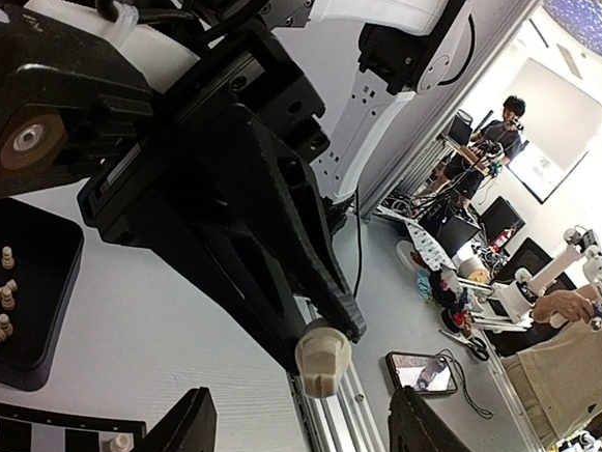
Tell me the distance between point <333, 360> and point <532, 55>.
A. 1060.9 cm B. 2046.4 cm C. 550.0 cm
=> C.
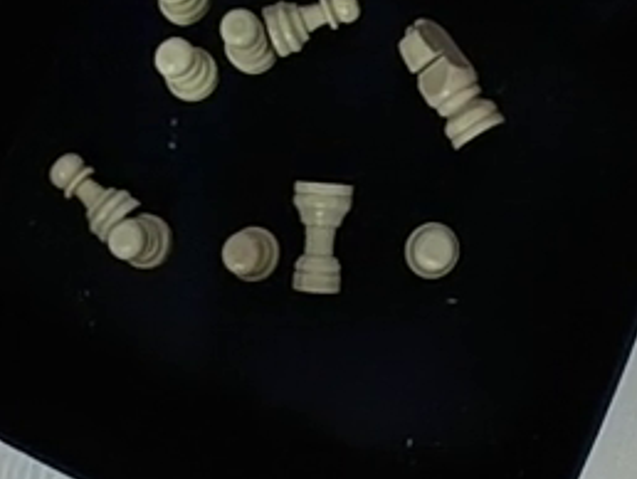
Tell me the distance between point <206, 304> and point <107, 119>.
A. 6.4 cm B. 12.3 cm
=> A.
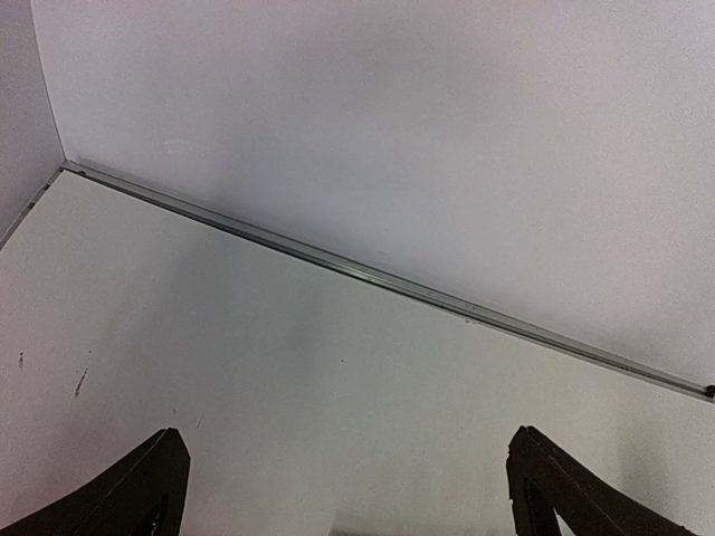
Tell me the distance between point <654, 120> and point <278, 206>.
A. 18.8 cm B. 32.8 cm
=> B.
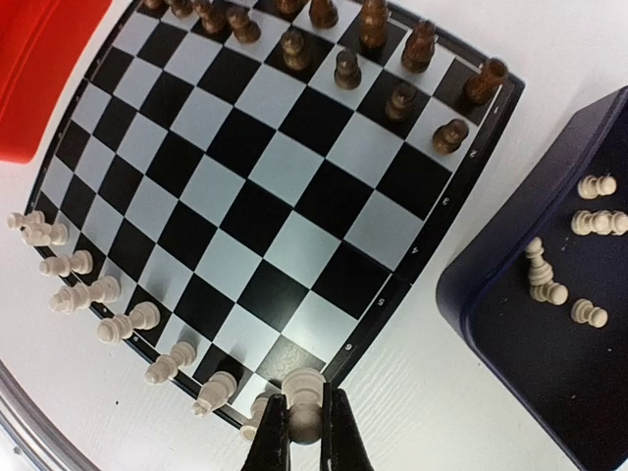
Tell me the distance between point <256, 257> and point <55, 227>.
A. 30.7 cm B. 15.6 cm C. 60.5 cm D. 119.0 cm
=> B.
